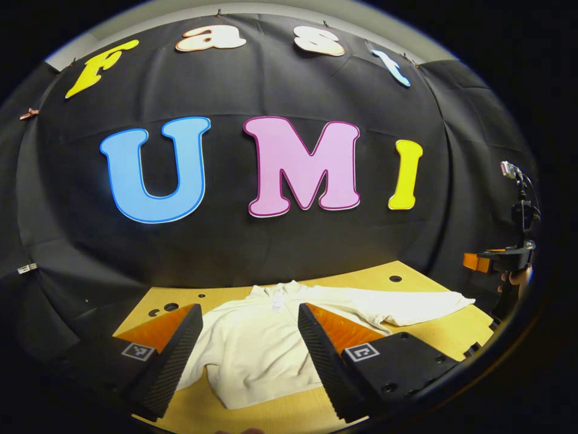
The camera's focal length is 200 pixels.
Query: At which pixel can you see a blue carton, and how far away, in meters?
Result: Not found.
